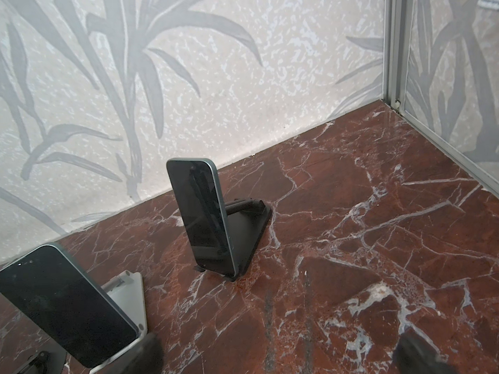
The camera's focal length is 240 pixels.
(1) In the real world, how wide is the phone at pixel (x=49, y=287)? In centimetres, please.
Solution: around 7.6 centimetres
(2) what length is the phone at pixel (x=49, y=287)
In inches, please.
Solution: around 5.7 inches
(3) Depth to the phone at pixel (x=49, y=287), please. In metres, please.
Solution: around 0.259 metres
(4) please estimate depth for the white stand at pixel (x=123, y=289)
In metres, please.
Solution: around 0.367 metres
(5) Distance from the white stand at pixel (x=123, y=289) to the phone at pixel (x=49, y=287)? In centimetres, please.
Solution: around 11.4 centimetres
